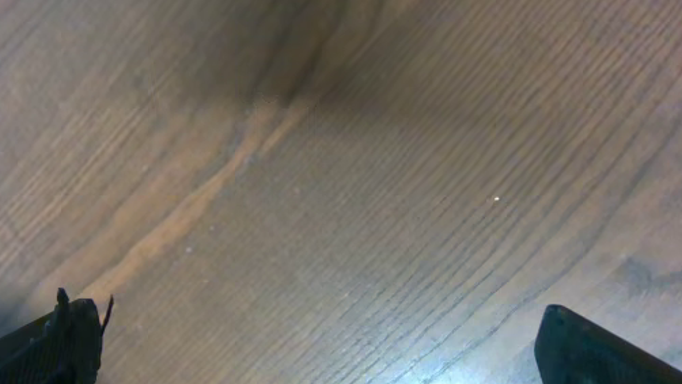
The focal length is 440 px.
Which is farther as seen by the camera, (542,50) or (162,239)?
(162,239)

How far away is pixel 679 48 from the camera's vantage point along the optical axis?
23.6cm

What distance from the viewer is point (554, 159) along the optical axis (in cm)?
24.5

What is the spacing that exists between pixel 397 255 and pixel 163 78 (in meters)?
0.191

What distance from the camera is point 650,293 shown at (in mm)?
235

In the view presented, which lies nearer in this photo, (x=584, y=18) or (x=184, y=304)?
(x=584, y=18)

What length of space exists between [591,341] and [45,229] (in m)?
0.334

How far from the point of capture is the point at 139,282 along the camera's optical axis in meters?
0.285

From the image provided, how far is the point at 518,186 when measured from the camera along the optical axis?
0.811ft

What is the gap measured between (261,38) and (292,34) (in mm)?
21

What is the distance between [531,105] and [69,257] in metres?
0.311

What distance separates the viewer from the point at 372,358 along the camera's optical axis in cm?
25.8

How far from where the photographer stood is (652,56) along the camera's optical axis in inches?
9.36

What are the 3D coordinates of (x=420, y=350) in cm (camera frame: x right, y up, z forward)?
(4.4, -8.9, 25.3)

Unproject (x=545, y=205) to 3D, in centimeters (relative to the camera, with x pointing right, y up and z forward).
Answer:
(11.0, -0.7, 24.5)

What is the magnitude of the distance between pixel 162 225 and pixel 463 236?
188 millimetres

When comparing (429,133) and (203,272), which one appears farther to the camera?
(203,272)

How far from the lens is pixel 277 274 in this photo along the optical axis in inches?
10.60

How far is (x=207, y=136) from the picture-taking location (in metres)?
0.280

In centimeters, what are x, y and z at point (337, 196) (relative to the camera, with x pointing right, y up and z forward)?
(-0.2, -0.2, 26.4)

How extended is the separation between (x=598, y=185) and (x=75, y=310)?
9.69 inches
